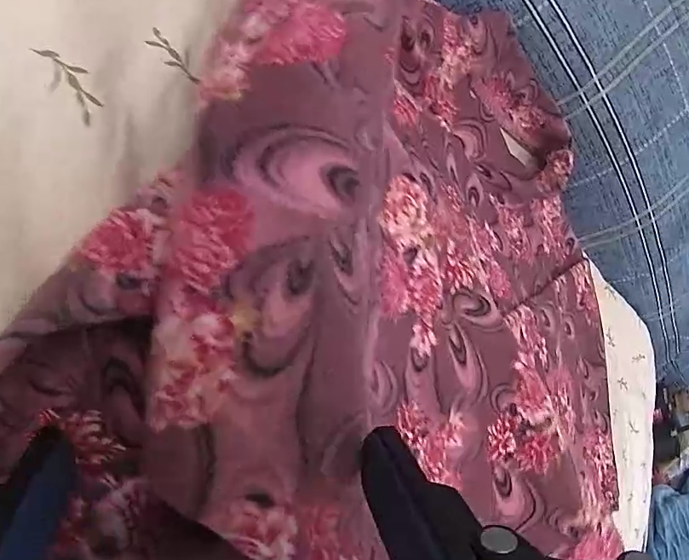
Prompt: Compare the point at <184, 131> with the point at <34, 327>: which one is closer to the camera? Use a full sentence.
Response: When the point at <184, 131> and the point at <34, 327> are compared by distance to the camera, the closer is the point at <34, 327>.

Prompt: Is the point at <595, 0> nearer than 400 millimeters to the camera or not?
Response: yes

Prompt: Tell me how far into the scene the point at <143, 63> sits, measured from the camera. [mm] Use a full sentence.
Response: The estimated depth of the point at <143, 63> from the camera is 150 millimeters.

